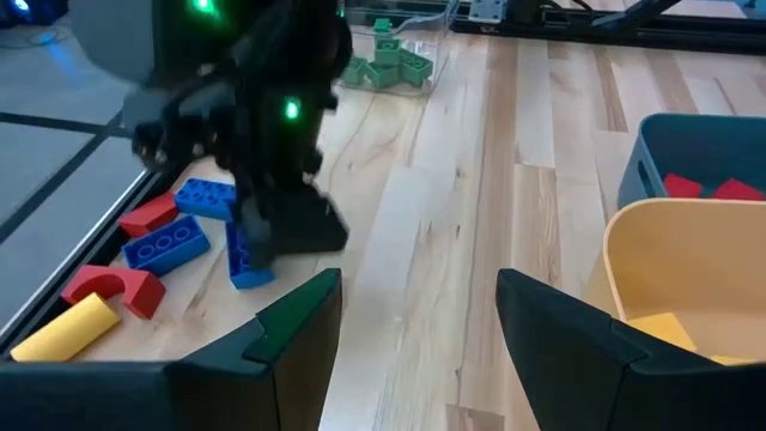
Query: Determine if the red arch block located at (104, 280) is positioned left of the end effector.
Result: Yes
Query: Determine if the yellow cylinder located at (86, 321) is positioned left of the end effector.
Result: Yes
Query: Determine if the small blue block located at (176, 243) is positioned left of the end effector.
Result: Yes
Query: How far forward is the yellow cylinder located at (86, 321), measured from the fingertips along where the gripper points, in centimetres?
Result: Approximately 14.9 centimeters
Query: How much up or down, in gripper terms, separates the jaws' aim from the yellow cylinder located at (86, 321), in centimetres?
Result: Down 11.7 centimeters
